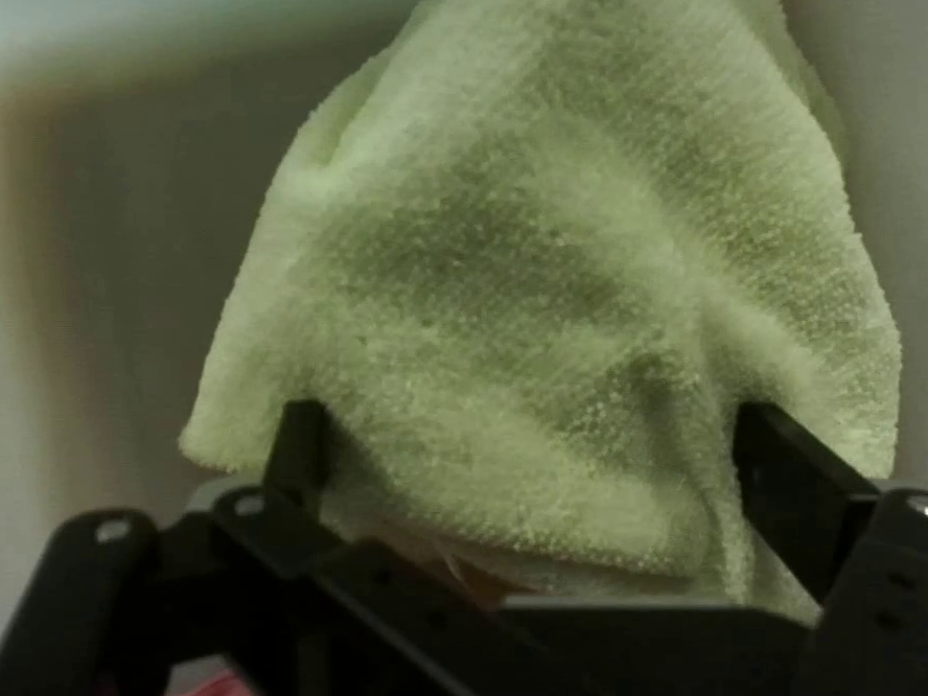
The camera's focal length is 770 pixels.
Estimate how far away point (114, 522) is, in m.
0.108
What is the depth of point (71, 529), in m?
0.108
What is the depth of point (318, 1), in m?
0.199
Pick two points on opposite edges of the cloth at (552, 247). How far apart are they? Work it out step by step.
Actual size ≈ 12.9 cm
Opposite edges: (283, 160), (900, 360)
Size in the image = √((900 − 283)² + (360 − 160)²) = 649 px
